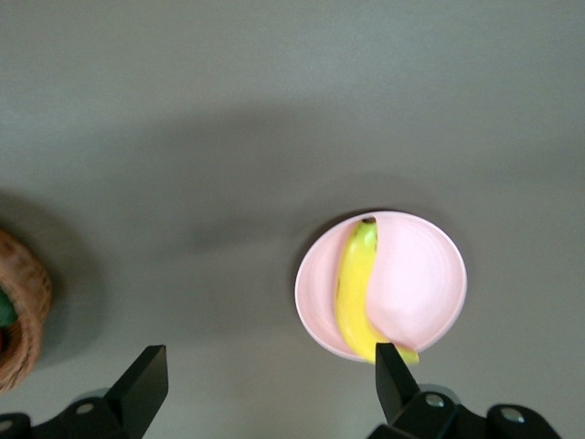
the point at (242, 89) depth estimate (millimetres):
357
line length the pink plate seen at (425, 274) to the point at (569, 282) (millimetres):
182
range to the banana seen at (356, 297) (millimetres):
395
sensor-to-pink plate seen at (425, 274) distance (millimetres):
422
